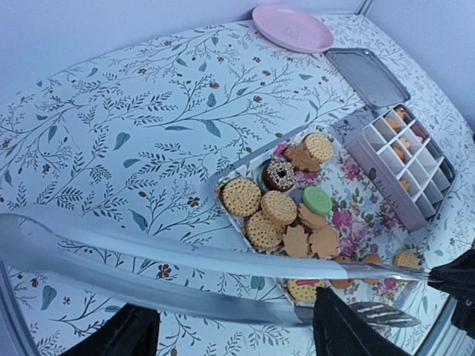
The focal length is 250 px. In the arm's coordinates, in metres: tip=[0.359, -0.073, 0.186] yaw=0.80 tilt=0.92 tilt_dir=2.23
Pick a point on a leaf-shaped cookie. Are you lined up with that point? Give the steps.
Leaf-shaped cookie: pixel (295, 239)
Where the gripper would land if lowered straight down: (207, 296)
Gap right in the picture ≈ 0.099 m
Gap up in the picture ≈ 0.064 m
Picture right, in the arm's axes = (cos(yaw), sin(yaw)) = (cos(0.80), sin(0.80)) = (0.697, 0.717)
Picture up, in the arm's axes = (-sin(yaw), cos(yaw)) = (-0.717, 0.697)
Move = gap right * picture right + gap up * picture up = 0.099 * (0.697, 0.717) + 0.064 * (-0.717, 0.697) = (0.023, 0.116) m
Goal = tip + move = (0.359, -0.073) + (0.023, 0.116) = (0.382, 0.043) m
Distance to move = sqrt(0.023^2 + 0.116^2) = 0.118 m
Lined up (within 0.02 m)? 0.118 >= 0.02, so no
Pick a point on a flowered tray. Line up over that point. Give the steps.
Flowered tray: pixel (368, 228)
Where the gripper would land if lowered straight down: (207, 296)
Gap right in the picture ≈ 0.226 m
Gap up in the picture ≈ 0.082 m
Picture right, in the arm's axes = (cos(yaw), sin(yaw)) = (cos(0.80), sin(0.80)) = (0.697, 0.717)
Picture up, in the arm's axes = (-sin(yaw), cos(yaw)) = (-0.717, 0.697)
Move = gap right * picture right + gap up * picture up = 0.226 * (0.697, 0.717) + 0.082 * (-0.717, 0.697) = (0.099, 0.219) m
Goal = tip + move = (0.359, -0.073) + (0.099, 0.219) = (0.458, 0.146) m
Distance to move = sqrt(0.099^2 + 0.219^2) = 0.240 m
Lined up already (within 0.02 m)? 0.240 >= 0.02, so no
